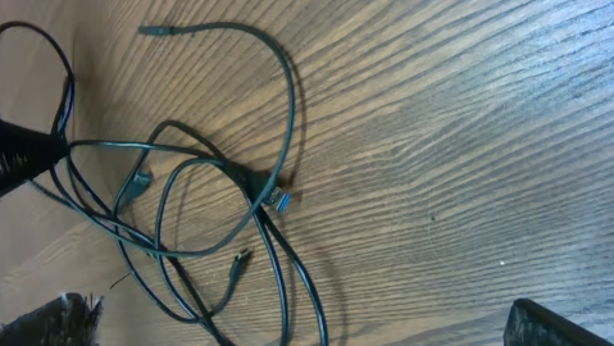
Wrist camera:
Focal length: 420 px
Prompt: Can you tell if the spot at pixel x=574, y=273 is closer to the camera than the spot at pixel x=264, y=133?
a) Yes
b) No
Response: a

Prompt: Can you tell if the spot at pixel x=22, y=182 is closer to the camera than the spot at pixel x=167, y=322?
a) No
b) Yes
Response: b

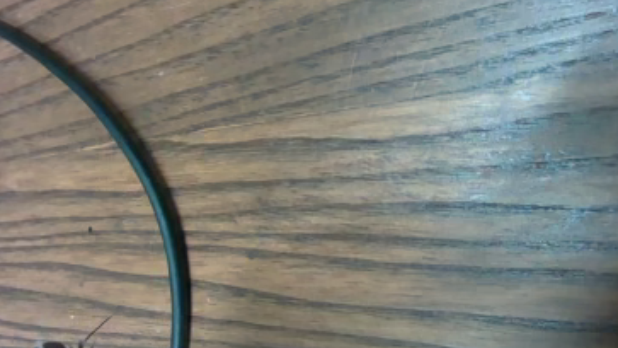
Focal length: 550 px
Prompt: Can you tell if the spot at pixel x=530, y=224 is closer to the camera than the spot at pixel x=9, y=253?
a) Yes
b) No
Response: a

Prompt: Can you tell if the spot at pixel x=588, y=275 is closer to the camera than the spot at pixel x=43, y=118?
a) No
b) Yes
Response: b

